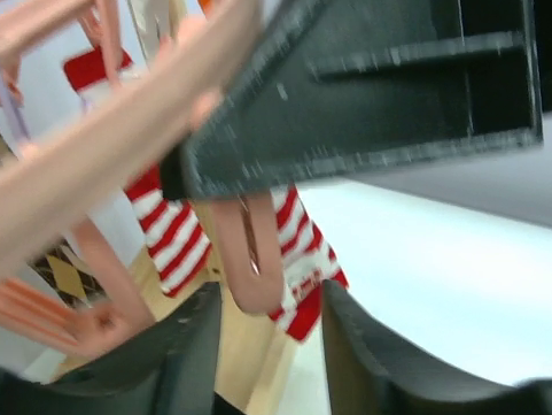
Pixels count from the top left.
The distance from the camera to the spot at (83, 132) is 0.09 meters.
As far as I can tell, the spot at (150, 91) is 0.10 meters from the camera.
The depth of the spot at (317, 40) is 0.10 meters.
